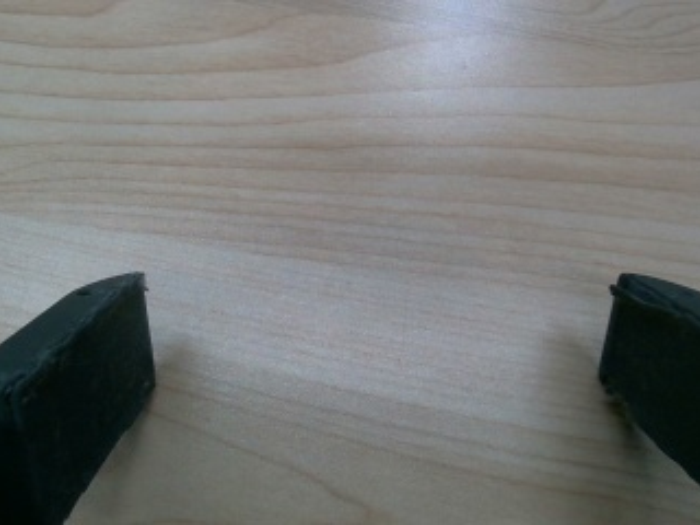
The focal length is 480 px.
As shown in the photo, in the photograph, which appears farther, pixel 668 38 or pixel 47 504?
pixel 668 38

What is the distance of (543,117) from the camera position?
16.1cm

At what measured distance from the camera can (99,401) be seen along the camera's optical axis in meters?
0.074

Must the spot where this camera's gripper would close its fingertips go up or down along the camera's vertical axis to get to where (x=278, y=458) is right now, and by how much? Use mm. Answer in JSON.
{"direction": "down", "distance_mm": 40}

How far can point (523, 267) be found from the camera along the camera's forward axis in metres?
0.135

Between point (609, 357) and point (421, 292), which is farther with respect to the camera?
point (421, 292)

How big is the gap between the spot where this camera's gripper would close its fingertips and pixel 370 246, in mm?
28

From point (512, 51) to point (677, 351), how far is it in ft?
0.441

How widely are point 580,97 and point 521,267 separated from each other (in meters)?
0.072

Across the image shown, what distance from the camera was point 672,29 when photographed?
18.0 cm

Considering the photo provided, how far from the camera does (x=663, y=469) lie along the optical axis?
112mm

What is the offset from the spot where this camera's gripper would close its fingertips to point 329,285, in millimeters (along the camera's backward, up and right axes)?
(-20, 0, -11)

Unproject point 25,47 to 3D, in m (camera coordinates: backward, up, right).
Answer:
(-0.178, 0.083, -0.125)

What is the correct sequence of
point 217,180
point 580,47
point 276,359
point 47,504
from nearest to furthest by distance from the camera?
point 47,504
point 276,359
point 217,180
point 580,47

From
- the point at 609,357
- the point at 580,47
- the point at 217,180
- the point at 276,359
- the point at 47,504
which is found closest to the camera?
the point at 47,504

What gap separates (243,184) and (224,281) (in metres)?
0.033

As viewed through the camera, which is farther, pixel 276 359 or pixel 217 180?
pixel 217 180

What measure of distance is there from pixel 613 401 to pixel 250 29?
17.3 cm

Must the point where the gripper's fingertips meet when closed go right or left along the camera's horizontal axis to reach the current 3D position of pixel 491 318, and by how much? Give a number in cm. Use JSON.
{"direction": "right", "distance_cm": 3.2}

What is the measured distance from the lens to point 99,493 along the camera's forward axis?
0.089m

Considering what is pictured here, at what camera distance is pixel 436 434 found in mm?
115

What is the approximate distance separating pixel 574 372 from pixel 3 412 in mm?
119

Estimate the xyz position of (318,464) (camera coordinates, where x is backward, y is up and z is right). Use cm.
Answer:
(-11.2, -4.8, -0.8)

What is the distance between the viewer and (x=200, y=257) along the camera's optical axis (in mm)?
137

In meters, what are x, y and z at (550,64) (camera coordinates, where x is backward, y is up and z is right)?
(-0.172, 0.071, 0.072)

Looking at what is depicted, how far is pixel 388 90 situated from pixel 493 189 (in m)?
0.052

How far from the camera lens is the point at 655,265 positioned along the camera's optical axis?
0.136m
